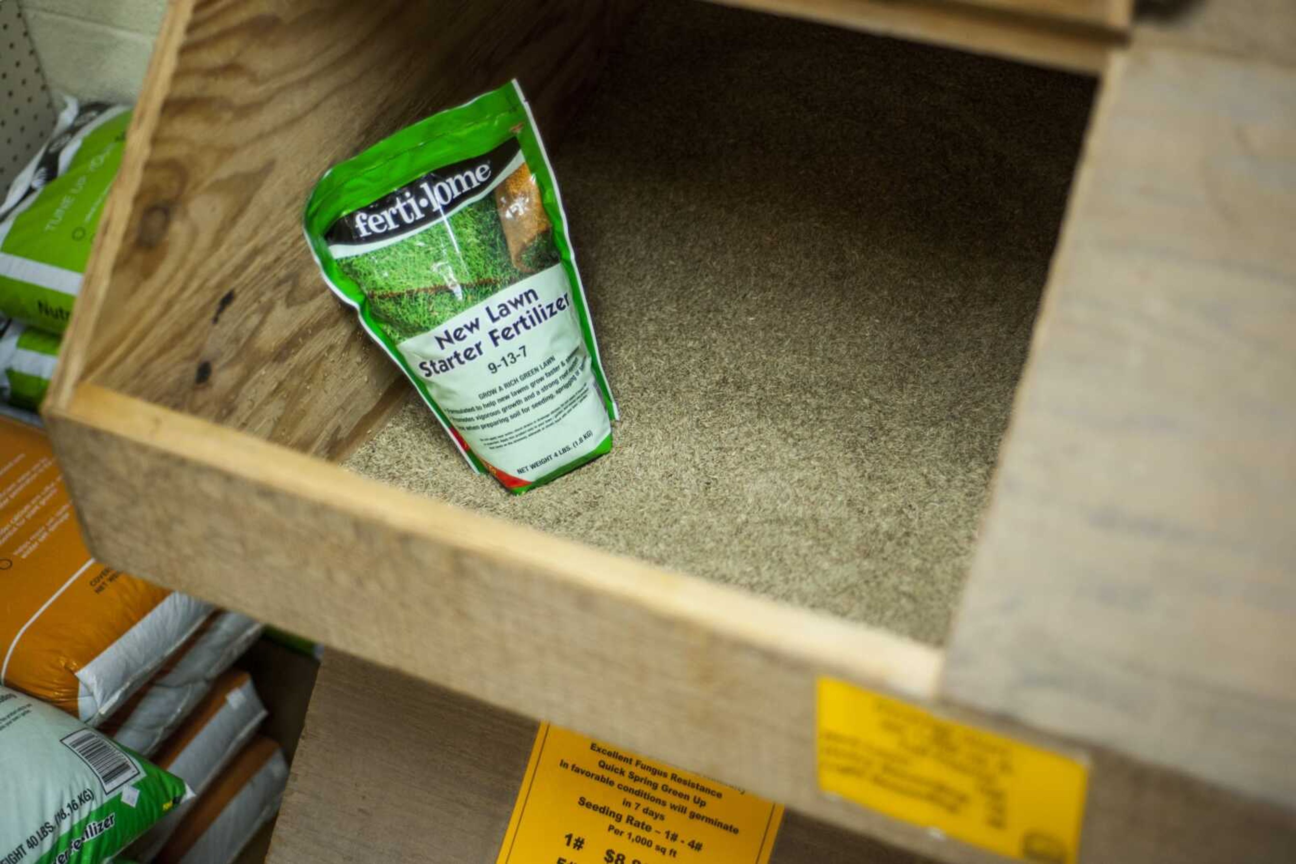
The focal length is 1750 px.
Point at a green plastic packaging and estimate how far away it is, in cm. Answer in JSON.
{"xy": [472, 284], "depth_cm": 132.8}
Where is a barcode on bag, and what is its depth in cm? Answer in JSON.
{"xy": [103, 758], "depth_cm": 155.0}
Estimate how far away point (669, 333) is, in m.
1.490
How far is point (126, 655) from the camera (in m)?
1.625
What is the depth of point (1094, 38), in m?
0.978
